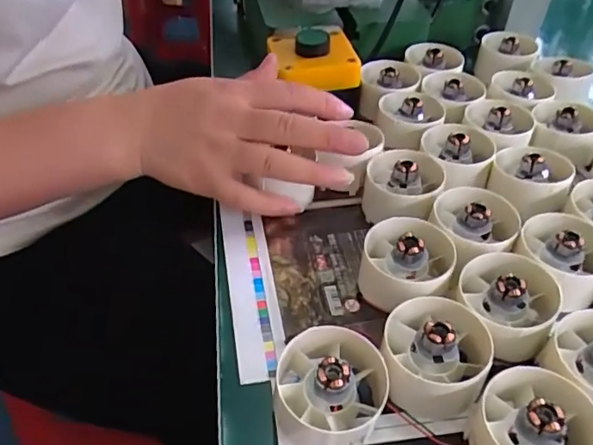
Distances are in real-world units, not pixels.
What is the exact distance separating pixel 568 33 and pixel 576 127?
1.091 m

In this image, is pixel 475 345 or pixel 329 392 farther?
pixel 475 345

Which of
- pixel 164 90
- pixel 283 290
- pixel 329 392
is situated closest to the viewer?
pixel 329 392

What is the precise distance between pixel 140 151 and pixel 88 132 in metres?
0.037

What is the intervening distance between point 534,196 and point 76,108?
12.08 inches

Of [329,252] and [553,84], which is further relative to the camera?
[553,84]

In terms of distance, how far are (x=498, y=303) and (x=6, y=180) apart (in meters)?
0.321

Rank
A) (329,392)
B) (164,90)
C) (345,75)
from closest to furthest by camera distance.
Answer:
(329,392)
(164,90)
(345,75)

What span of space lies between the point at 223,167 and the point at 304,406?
0.159m

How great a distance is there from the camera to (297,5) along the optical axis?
51.6 centimetres

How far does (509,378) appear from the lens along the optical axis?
0.796 ft

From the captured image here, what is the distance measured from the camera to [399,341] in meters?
0.273

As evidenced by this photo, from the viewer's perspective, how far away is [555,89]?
1.407ft

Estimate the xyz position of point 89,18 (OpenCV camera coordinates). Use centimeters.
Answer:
(-24.6, -24.2, 63.3)

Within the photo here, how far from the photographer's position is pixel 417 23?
493 millimetres

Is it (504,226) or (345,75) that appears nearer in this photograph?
(504,226)

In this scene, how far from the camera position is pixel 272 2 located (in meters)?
0.518

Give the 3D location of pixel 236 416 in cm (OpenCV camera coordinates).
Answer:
(-3.1, 9.9, 26.6)

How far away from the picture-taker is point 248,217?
0.361m

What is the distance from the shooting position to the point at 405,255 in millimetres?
293

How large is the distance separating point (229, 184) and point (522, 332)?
0.192 meters

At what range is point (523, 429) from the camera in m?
0.228

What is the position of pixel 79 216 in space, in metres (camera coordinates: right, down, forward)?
(-0.213, -0.006, 0.517)
